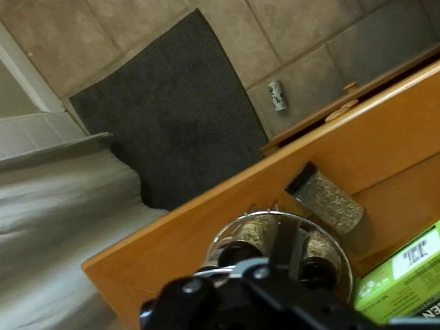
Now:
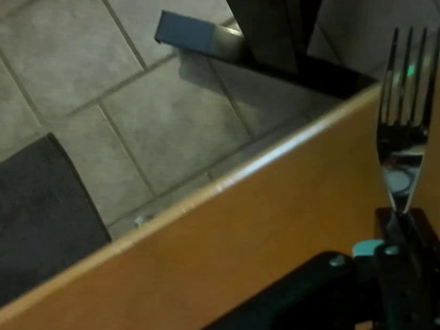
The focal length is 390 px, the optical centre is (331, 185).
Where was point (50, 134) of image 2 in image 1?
[197, 10]
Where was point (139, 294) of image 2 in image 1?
[411, 109]
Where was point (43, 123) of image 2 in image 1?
[190, 0]
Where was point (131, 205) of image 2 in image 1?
[264, 73]
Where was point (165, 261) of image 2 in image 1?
[424, 93]
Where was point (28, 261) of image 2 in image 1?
[191, 115]
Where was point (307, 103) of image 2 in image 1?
out of view
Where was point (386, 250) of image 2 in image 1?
on the gripper
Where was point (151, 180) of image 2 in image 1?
[279, 51]
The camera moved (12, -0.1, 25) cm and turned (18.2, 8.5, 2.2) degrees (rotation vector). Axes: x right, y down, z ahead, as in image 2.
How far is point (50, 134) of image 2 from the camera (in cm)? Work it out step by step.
In image 1: (197, 10)
Lens distortion: small
Corrected for the turn = (197, 10) rotated by (-18.2, -8.5, -2.2) degrees = (138, 144)
Shift in x = 138 - 50 = 88 px
Pixels from centre = 138 - 331 = -193 px
Depth = (focal length · move right - pixels from centre · move ahead) / shift = (390 · 12 - (-193) · 25) / 88 = (4680 - (-4825)) / 88 = 9505 / 88 = 108.0 cm
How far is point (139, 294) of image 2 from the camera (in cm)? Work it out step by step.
In image 1: (411, 109)
Lens distortion: small
Corrected for the turn = (411, 109) rotated by (-18.2, -8.5, -2.2) degrees = (351, 233)
Shift in x = 351 - 139 = 212 px
Pixels from centre = 351 - 331 = 20 px
Depth = (focal length · move right - pixels from centre · move ahead) / shift = (390 · 12 - 20 · 25) / 212 = (4680 - 500) / 212 = 4180 / 212 = 19.7 cm
